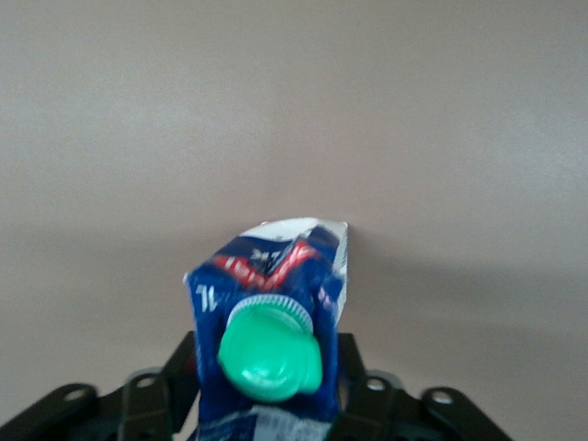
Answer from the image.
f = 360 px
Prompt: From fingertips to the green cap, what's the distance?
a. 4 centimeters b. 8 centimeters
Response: a

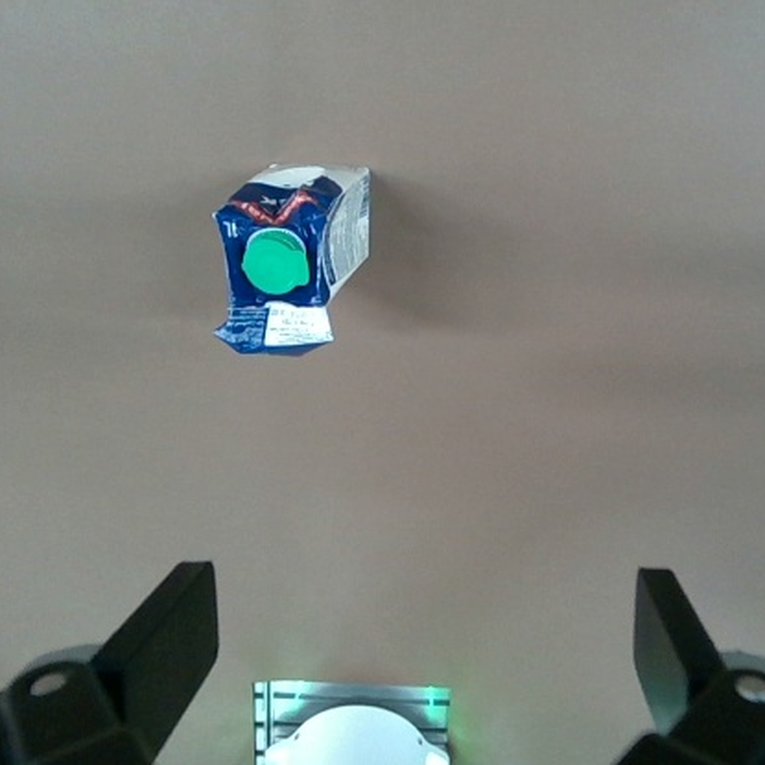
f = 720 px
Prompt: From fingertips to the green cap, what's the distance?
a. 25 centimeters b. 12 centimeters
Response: a

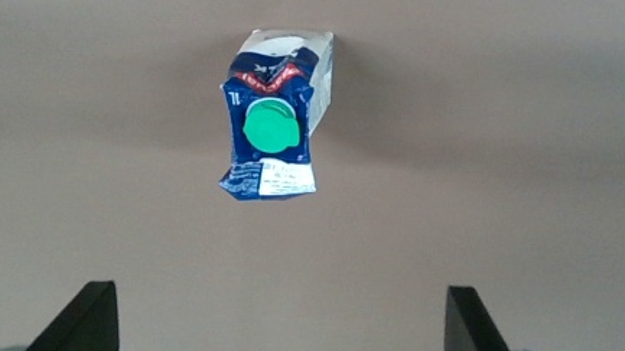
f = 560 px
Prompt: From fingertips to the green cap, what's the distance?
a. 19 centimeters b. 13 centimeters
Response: a

